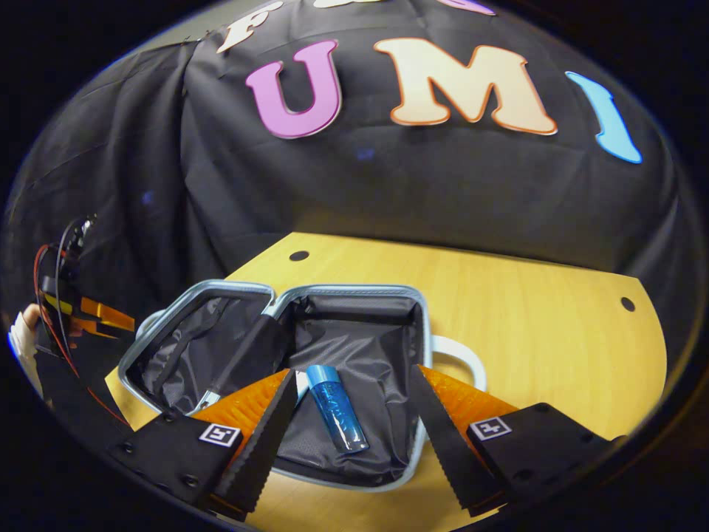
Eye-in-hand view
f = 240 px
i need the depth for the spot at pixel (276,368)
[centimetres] 28.0 centimetres.
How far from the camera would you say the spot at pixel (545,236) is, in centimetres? 41.4 centimetres.
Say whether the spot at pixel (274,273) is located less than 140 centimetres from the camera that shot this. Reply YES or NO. YES.
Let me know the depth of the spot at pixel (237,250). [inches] 36.2 inches.
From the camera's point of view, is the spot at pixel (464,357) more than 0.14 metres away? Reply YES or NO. YES.
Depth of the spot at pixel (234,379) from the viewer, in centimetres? 22.6 centimetres.
